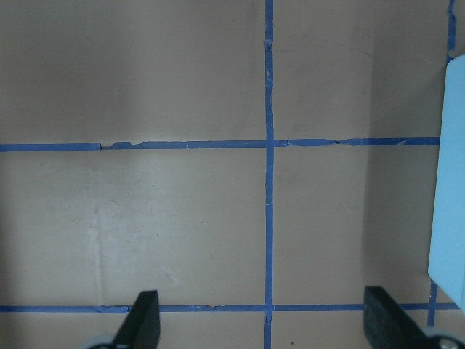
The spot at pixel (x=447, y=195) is 2.8 cm above the tabletop.
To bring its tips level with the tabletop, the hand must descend 31.1 cm.
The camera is 46.1 cm above the tabletop.
